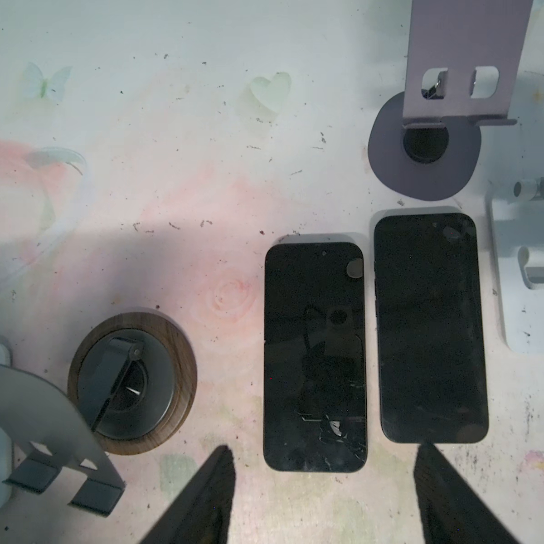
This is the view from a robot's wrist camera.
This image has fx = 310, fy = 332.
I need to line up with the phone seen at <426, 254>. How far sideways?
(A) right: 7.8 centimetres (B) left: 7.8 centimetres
(A) right: 7.8 centimetres
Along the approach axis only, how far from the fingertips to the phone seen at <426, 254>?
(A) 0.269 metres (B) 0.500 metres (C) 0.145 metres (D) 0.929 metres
(C) 0.145 metres
